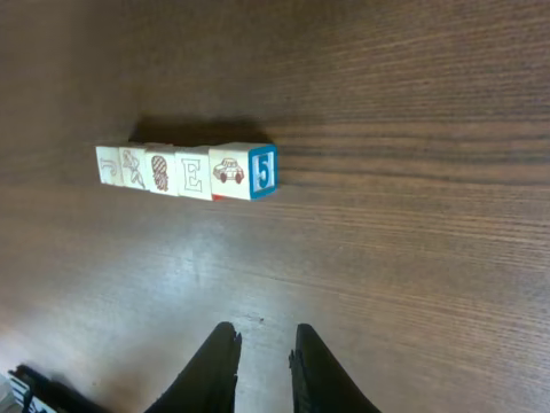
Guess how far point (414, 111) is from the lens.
7.4 inches from the camera.
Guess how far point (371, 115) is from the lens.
7.9 inches from the camera.
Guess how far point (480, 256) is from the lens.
7.4 inches from the camera.
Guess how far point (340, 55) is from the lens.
7.9 inches from the camera.
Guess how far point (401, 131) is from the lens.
7.6 inches from the camera.
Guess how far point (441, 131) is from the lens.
7.2 inches from the camera.
